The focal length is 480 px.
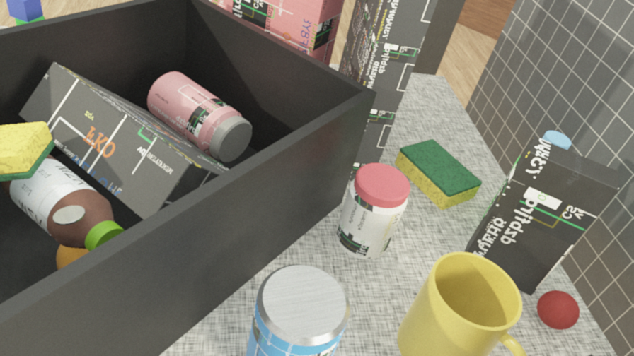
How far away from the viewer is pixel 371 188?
0.50 m

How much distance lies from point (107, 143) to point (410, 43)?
0.33m

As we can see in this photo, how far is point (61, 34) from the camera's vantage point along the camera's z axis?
0.51 meters

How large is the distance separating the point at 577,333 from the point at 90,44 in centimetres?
64.0

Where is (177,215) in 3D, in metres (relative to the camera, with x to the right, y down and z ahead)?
(-0.097, 0.026, 0.334)

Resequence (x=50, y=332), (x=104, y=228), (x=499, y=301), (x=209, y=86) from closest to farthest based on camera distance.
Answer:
1. (x=50, y=332)
2. (x=104, y=228)
3. (x=499, y=301)
4. (x=209, y=86)

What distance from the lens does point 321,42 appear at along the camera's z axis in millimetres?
633

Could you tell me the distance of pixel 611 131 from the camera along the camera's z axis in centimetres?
65.6

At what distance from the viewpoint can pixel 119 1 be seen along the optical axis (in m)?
2.59

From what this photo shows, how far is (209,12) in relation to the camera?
0.60 meters

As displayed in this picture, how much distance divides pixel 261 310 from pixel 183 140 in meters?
0.26

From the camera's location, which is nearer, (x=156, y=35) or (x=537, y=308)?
(x=537, y=308)

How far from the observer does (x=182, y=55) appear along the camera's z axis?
66.4 cm

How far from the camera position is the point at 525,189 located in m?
0.50

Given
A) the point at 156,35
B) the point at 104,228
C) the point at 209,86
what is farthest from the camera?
the point at 209,86

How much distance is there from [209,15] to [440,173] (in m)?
0.37

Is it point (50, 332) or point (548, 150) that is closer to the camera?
point (50, 332)

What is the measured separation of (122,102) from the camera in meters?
0.52

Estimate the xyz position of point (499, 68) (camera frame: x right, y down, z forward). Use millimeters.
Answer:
(352, -211, 922)

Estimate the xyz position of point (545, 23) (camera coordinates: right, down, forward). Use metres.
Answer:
(0.382, -0.259, 0.802)

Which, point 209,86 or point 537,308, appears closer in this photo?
point 537,308

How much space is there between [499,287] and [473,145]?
1.256 feet

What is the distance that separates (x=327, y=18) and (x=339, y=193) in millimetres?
226
